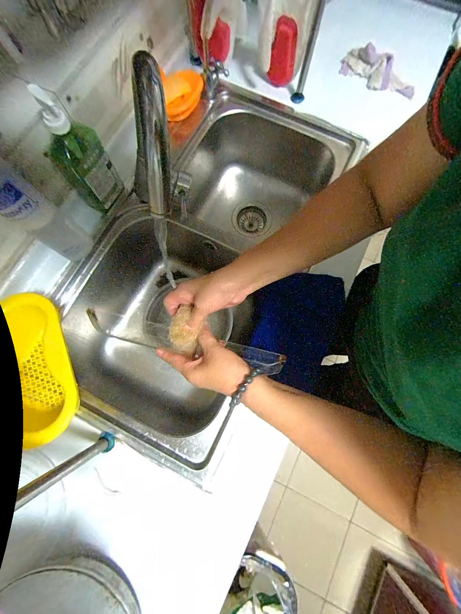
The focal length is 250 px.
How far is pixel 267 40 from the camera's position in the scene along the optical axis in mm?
494

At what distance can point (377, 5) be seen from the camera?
0.668 meters

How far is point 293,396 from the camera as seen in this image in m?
0.307

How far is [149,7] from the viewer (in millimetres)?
448

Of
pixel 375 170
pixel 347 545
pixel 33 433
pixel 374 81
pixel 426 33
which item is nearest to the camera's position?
pixel 375 170

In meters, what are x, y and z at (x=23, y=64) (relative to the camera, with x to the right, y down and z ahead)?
(-0.334, -0.392, 0.404)

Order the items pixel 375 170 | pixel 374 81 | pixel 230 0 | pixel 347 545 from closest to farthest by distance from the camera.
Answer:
pixel 375 170, pixel 230 0, pixel 374 81, pixel 347 545

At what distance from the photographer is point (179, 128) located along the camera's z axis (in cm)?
57.8

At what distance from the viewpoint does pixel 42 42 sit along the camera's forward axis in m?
0.438

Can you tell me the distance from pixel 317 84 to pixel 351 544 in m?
1.788

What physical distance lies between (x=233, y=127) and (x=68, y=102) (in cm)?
37.9

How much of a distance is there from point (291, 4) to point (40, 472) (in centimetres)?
90.1

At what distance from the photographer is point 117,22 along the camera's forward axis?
1.436 ft

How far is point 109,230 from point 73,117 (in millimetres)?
198

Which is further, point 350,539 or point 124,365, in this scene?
point 350,539

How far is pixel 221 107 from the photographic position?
58.9 centimetres

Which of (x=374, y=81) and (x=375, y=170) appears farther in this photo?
(x=374, y=81)

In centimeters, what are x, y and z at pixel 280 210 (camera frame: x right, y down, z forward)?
(14.8, -28.6, 73.9)

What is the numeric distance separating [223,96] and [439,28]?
62.1 centimetres

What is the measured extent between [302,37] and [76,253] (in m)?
0.596

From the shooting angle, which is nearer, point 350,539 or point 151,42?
point 151,42

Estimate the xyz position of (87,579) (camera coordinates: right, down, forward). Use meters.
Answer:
(-0.187, 0.357, 0.329)

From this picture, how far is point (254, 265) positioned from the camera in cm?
34.5
